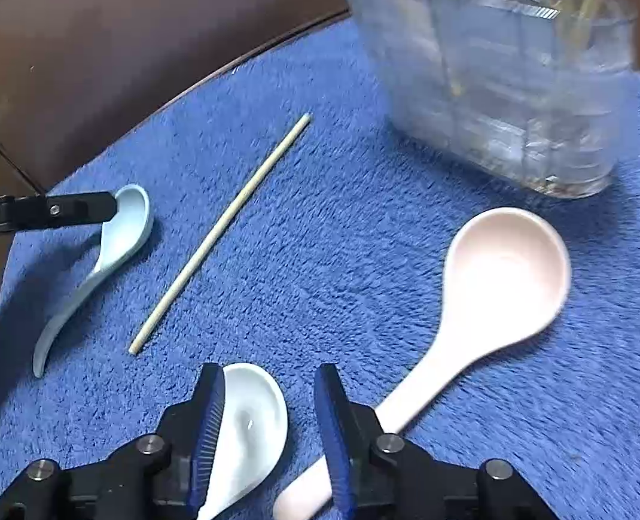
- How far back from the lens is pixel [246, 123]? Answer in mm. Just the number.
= 276
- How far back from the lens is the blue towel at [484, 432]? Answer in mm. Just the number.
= 114
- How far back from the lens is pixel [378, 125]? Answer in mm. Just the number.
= 227
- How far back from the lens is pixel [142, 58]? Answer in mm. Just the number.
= 395
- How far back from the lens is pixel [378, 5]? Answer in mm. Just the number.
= 147
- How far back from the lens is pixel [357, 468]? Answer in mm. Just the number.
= 71
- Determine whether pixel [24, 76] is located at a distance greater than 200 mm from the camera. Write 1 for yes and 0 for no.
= 1
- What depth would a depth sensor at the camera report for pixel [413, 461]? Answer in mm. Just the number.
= 71
